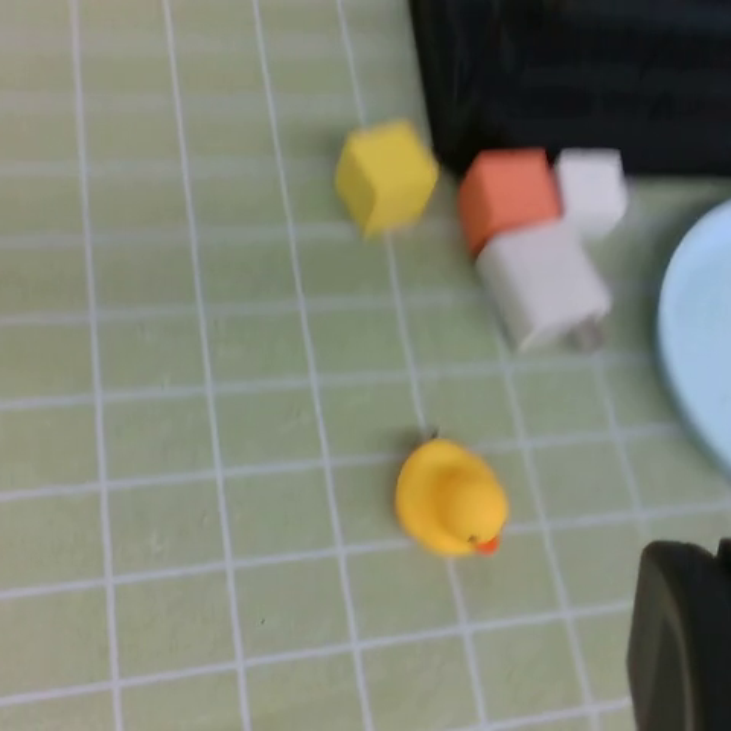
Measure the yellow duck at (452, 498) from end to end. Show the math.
True size ≈ 4.8 cm
Opposite edges: (452, 442), (452, 555)
Size in pixels = 555 - 442 = 113 px
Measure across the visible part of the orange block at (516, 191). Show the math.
True size ≈ 4.8 cm
Opposite edges: (459, 209), (553, 181)
Size in pixels = sqrt((553 - 459)^2 + (209 - 181)^2) = 98 px
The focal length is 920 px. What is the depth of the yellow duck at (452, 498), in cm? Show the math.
Depth = focal length * true size / size in pixels = 920 * 4.8 / 113 = 39.1 cm
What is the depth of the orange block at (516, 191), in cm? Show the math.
Depth = focal length * true size / size in pixels = 920 * 4.8 / 98 = 45.1 cm
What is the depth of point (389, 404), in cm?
42.5
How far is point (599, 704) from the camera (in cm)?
38.8
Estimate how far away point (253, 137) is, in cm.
47.4
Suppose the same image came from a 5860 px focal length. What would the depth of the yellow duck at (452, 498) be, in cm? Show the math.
Depth = focal length * true size / size in pixels = 5860 * 4.8 / 113 = 248.9 cm
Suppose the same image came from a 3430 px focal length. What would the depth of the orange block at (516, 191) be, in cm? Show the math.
Depth = focal length * true size / size in pixels = 3430 * 4.8 / 98 = 168.0 cm
